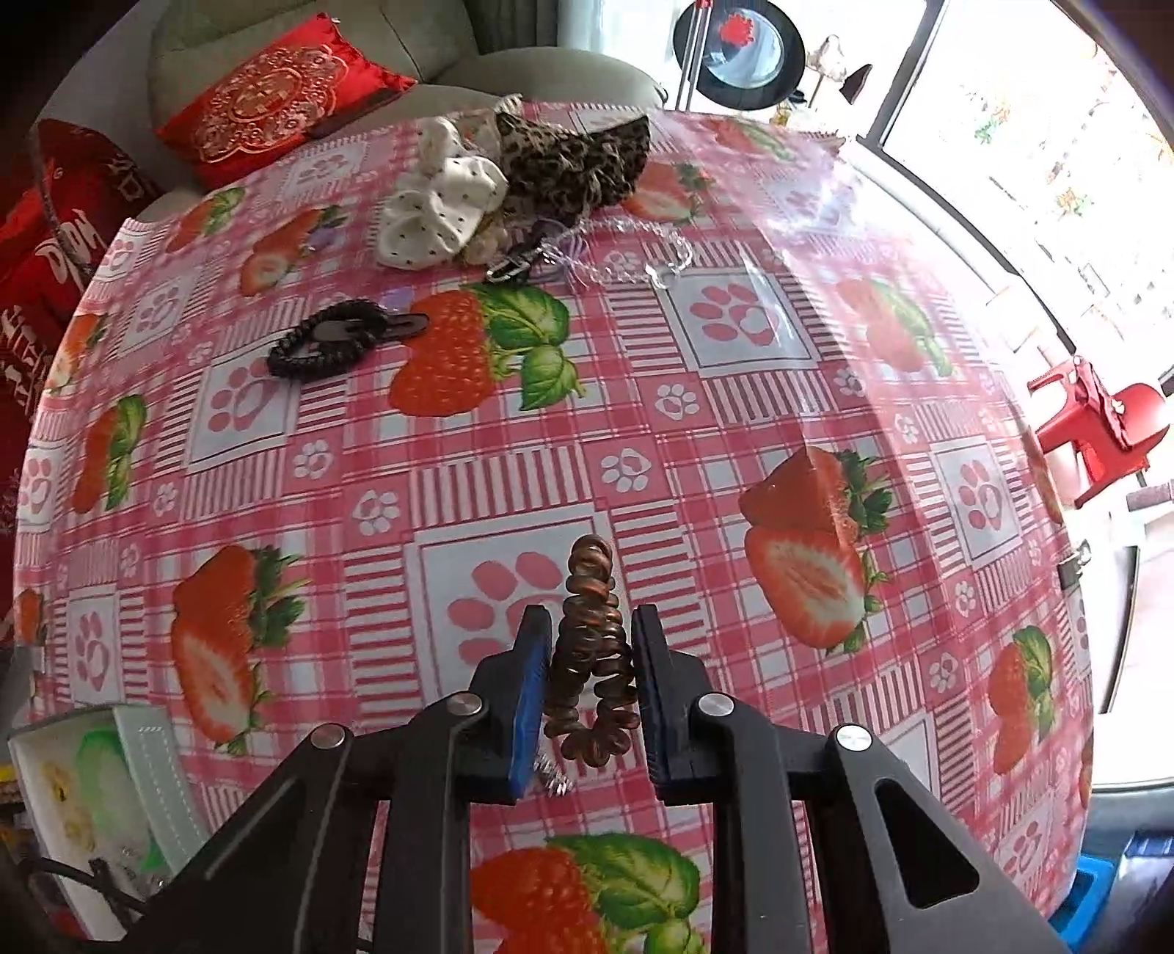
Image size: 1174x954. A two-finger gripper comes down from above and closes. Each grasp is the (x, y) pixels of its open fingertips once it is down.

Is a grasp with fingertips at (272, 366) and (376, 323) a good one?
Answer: No

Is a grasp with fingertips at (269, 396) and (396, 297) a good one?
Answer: Yes

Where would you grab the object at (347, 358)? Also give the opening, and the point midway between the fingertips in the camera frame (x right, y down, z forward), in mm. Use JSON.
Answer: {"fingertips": [[328, 400], [329, 300]], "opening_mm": 69, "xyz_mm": [-128, -76, 184]}

